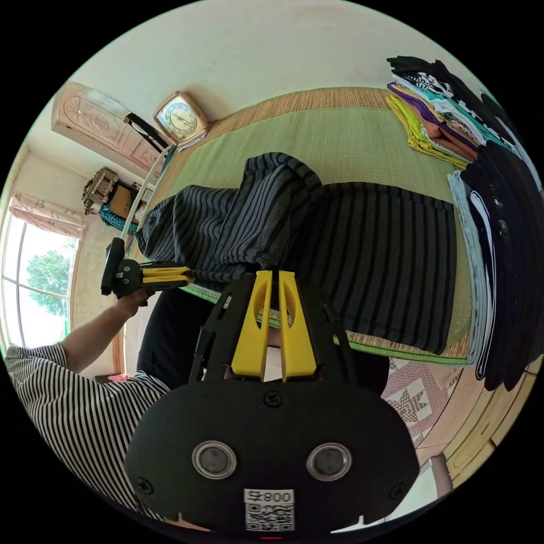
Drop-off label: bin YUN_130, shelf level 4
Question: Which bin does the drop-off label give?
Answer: YUN_130

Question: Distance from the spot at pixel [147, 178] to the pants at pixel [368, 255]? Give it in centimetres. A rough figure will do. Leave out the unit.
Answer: 134

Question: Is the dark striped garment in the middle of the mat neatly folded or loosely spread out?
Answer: Loosely spread out

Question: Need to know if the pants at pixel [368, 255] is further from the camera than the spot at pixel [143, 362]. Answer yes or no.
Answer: No.

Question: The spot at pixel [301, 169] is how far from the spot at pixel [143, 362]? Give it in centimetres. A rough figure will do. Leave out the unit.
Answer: 61

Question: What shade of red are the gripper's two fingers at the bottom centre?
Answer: They're not red; they're yellow

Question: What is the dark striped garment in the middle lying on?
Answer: The striped garment is lying on a green woven mat.

